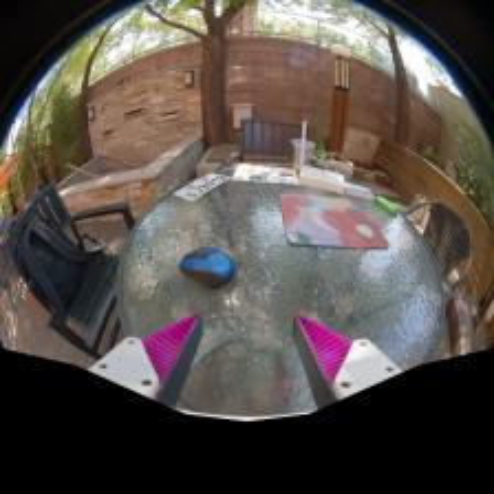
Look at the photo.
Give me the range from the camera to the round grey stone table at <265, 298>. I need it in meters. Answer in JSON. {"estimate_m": 0.274}
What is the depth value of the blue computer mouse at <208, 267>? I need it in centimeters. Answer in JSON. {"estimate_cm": 28.2}
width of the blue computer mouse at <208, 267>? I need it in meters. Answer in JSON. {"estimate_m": 0.054}
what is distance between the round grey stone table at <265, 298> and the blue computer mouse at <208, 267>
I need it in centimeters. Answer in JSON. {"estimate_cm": 9.6}
